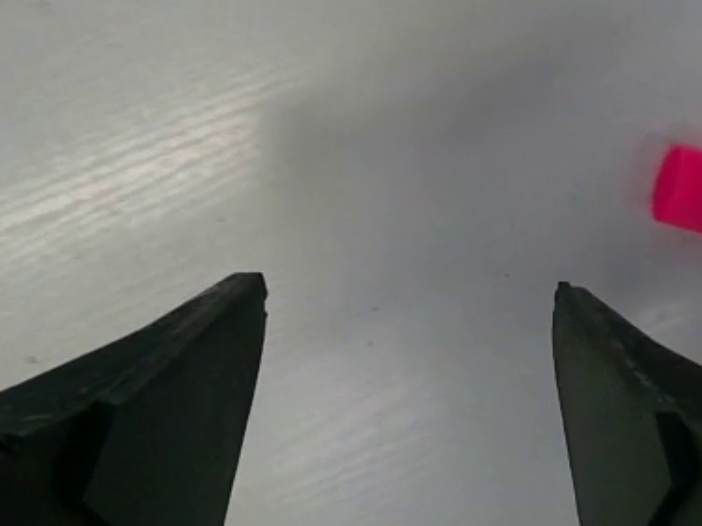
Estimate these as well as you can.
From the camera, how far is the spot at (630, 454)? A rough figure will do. 0.09 metres
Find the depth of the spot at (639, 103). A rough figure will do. 0.23 metres
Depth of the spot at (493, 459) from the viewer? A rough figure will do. 0.26 metres
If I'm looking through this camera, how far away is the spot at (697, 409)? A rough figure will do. 0.08 metres
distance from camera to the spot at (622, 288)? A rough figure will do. 0.25 metres
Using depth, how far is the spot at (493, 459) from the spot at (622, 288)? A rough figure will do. 0.08 metres
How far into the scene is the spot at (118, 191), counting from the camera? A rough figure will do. 0.24 metres
